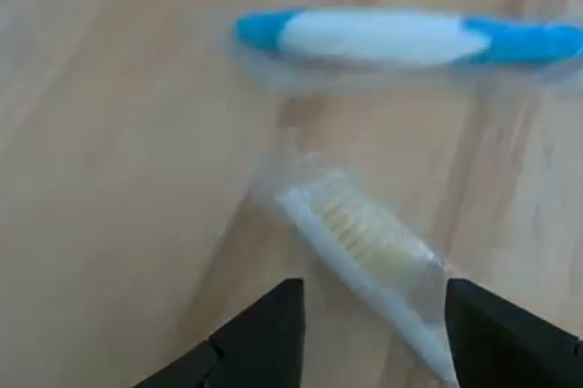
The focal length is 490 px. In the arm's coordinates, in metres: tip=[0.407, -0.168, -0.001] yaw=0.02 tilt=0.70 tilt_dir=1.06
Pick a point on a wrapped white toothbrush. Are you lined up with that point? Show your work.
Wrapped white toothbrush: at (361, 242)
Spot straight below the gripper: (370, 295)
Gap right in the picture ≈ -0.002 m
Gap up in the picture ≈ 0.012 m
Picture right, in the arm's axes = (cos(yaw), sin(yaw)) = (cos(0.02), sin(0.02)) = (1.000, 0.020)
Picture up, in the arm's axes = (-sin(yaw), cos(yaw)) = (-0.020, 1.000)
Move = gap right * picture right + gap up * picture up = -0.002 * (1.000, 0.020) + 0.012 * (-0.020, 1.000) = (-0.002, 0.012) m
Goal = tip + move = (0.407, -0.168) + (-0.002, 0.012) = (0.405, -0.156) m
Distance to move = sqrt((-0.002)^2 + 0.012^2) = 0.012 m
Lined up (within 0.02 m)? 0.012 < 0.02, so yes
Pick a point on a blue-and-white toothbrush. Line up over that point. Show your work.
Blue-and-white toothbrush: at (490, 43)
Spot straight below the gripper: (370, 295)
Gap right in the picture ≈ 0.033 m
Gap up in the picture ≈ 0.067 m
Picture right, in the arm's axes = (cos(yaw), sin(yaw)) = (cos(0.02), sin(0.02)) = (1.000, 0.020)
Picture up, in the arm's axes = (-sin(yaw), cos(yaw)) = (-0.020, 1.000)
Move = gap right * picture right + gap up * picture up = 0.033 * (1.000, 0.020) + 0.067 * (-0.020, 1.000) = (0.032, 0.068) m
Goal = tip + move = (0.407, -0.168) + (0.032, 0.068) = (0.439, -0.100) m
Distance to move = sqrt(0.032^2 + 0.068^2) = 0.075 m
Lined up already (within 0.02 m)? 0.075 >= 0.02, so no
